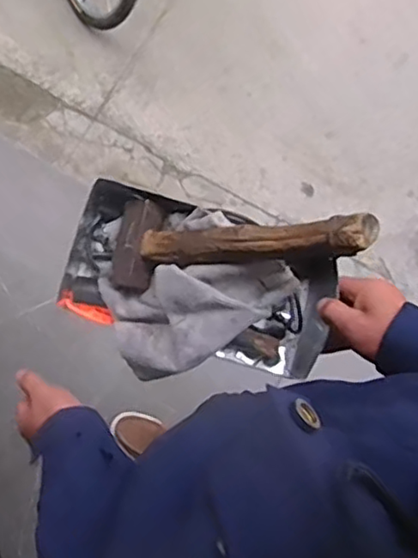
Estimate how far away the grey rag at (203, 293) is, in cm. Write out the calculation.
Opposite edges: (128, 366), (286, 265)
Physical size parallel to the image plane ≈ 19.4 cm
Apparent size = √((286 - 128)² + (366 - 265)²) = 188 px
Focal length ≈ 630 px
Depth = focal length × physical size / apparent size = 630 × 19.4 / 188 = 65.0 cm
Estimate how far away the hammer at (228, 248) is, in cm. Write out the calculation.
Opposite edges: (114, 248), (371, 246)
Physical size parallel to the image plane ≈ 24.9 cm
Apparent size = √((371 - 114)² + (248 - 246)²) = 257 px
Depth = focal length × physical size / apparent size = 630 × 24.9 / 257 = 61.0 cm
